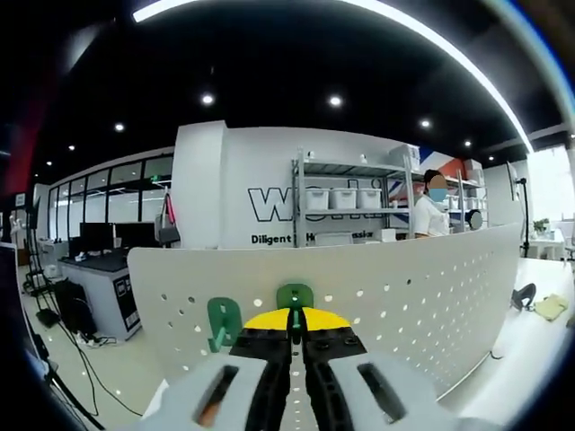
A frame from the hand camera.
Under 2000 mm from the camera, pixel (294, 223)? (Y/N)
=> N
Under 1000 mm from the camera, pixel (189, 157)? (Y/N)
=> N
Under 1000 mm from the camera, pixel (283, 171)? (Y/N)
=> N
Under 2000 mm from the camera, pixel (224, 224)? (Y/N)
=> N
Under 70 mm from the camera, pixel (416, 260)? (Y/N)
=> N
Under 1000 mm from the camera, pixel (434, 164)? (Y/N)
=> N
